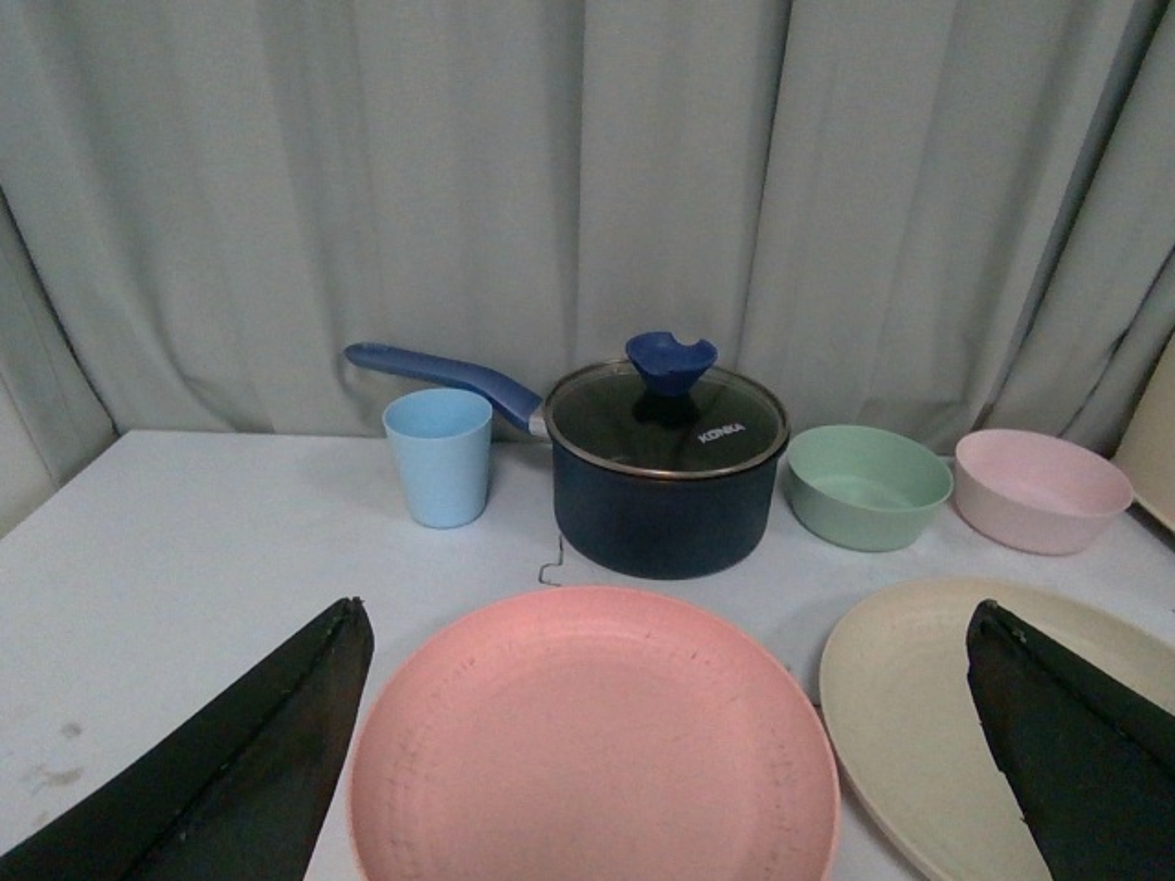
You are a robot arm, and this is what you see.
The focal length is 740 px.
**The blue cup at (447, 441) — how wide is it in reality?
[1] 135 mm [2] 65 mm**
[2] 65 mm

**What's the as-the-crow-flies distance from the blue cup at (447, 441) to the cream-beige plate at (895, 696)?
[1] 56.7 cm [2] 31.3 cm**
[2] 31.3 cm

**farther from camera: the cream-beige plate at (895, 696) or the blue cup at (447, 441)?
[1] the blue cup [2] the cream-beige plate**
[1] the blue cup

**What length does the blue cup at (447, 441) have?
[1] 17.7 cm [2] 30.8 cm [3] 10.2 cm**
[3] 10.2 cm

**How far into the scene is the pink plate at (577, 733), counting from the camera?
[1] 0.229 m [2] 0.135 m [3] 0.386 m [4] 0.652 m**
[3] 0.386 m

